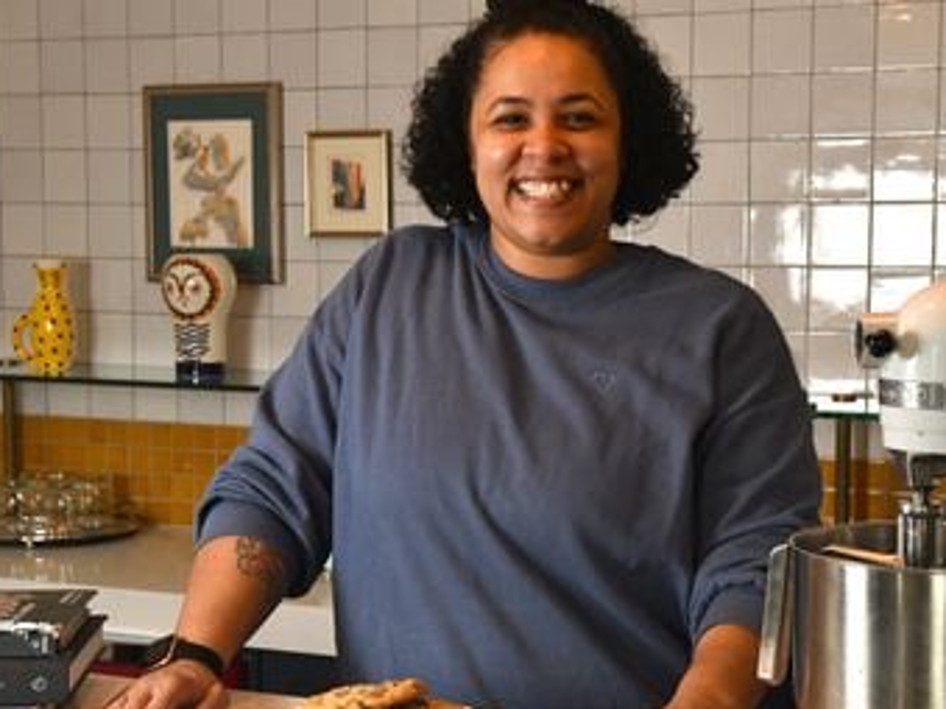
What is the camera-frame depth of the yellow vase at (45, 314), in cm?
328.0
